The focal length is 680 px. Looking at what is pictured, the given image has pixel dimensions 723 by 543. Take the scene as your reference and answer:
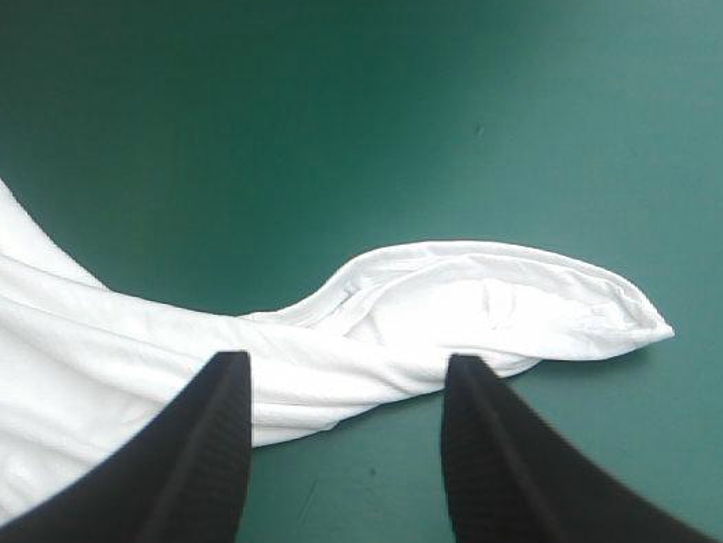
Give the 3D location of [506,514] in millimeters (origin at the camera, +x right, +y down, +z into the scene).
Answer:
(18, 29, 86)

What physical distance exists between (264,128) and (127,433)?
242 millimetres

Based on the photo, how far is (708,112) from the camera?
0.47 meters

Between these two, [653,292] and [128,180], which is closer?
[653,292]

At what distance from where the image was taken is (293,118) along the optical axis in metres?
0.52

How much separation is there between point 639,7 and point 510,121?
13.7 centimetres

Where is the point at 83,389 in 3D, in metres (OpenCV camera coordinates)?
(-0.185, 0.078, 0.456)

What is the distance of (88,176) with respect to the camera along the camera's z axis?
0.53 metres

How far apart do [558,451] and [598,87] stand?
1.486 ft

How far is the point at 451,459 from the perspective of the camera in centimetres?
11.7

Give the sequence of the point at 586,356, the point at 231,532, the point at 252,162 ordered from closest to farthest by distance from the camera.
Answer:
the point at 231,532 → the point at 586,356 → the point at 252,162

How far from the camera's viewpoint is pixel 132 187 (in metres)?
0.52

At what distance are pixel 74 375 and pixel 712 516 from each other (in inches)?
15.42

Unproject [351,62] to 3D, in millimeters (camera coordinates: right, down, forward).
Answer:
(-8, -168, 535)

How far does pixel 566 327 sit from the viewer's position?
421mm

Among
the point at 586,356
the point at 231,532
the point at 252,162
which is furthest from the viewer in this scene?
the point at 252,162

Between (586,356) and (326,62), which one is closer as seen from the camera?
(586,356)

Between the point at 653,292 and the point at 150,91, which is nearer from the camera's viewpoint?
the point at 653,292

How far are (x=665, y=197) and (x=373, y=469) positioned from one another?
0.26 metres

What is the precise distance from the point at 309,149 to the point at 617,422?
27.8 centimetres

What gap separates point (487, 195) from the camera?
1.543 ft

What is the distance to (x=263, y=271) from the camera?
47.6 centimetres

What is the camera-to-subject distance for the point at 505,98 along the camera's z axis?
499 mm
